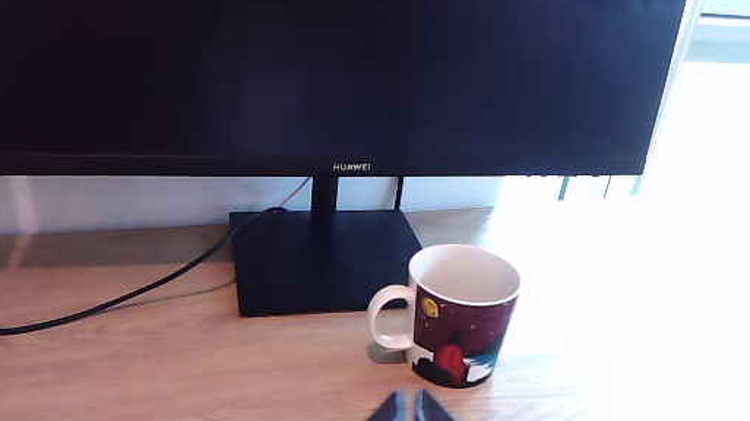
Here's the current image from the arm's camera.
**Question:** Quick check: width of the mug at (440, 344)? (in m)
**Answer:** About 0.091 m

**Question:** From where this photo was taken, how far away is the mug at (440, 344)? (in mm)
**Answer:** About 460 mm

